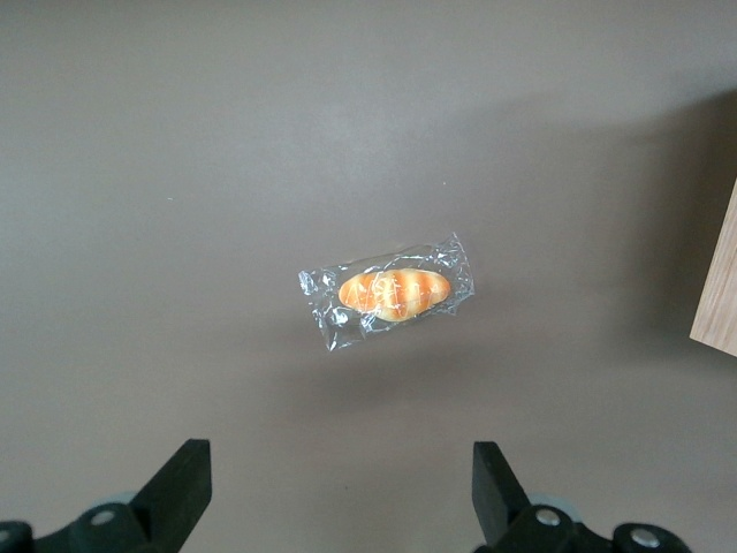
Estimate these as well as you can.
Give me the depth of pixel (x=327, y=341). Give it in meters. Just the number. 0.556
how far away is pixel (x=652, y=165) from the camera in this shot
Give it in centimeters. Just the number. 53.1
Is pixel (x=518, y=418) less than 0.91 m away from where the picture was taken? Yes
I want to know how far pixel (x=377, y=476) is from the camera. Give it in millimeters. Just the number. 582
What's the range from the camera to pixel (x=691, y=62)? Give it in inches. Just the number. 20.2
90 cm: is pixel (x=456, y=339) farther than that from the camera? No
